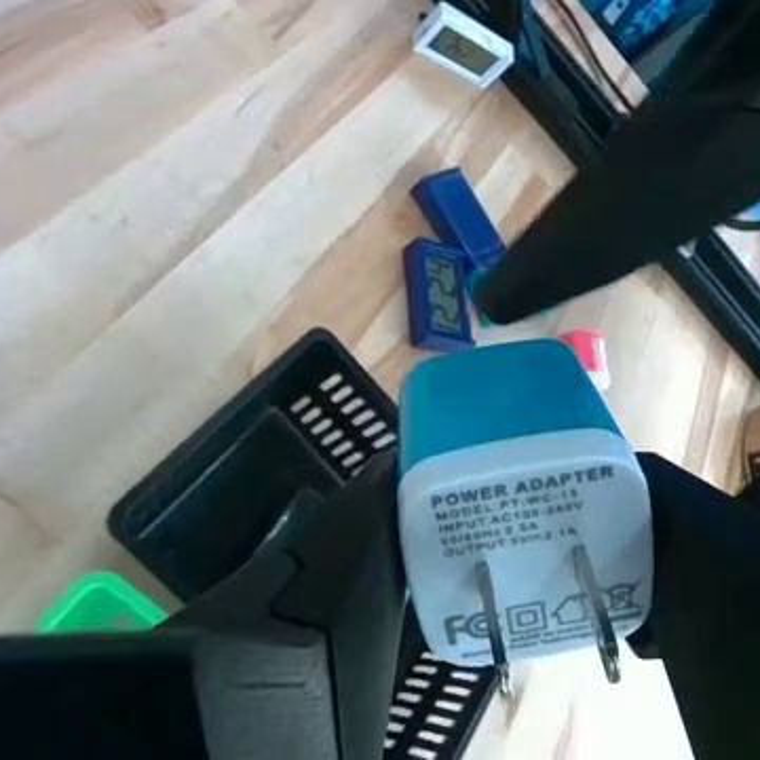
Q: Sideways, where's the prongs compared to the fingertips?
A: 5 millimeters to the right.
